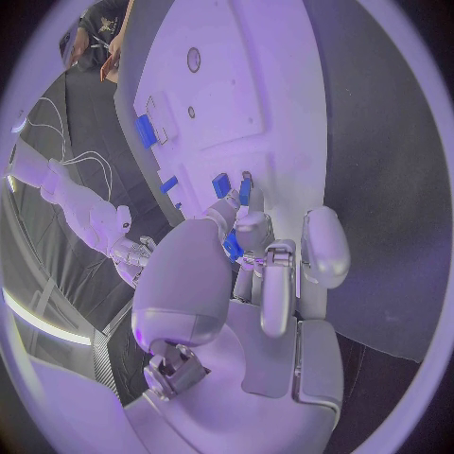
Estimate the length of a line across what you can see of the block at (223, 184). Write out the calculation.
Physical size: about 2.2 cm
Edges: (213, 188), (230, 182)
Size in the image = sqrt((230 - 213)^2 + (188 - 182)^2) = 18 px
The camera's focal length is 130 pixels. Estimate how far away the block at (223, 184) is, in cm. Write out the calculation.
Distance from the camera = focal length * physical size / size in the image = 130 * 2.2 / 18 = 15.9 cm
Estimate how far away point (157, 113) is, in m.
0.15
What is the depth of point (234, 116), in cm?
10.1
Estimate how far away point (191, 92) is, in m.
0.11
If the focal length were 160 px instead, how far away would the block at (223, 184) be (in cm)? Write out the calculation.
Distance from the camera = focal length * physical size / size in the image = 160 * 2.2 / 18 = 19.6 cm
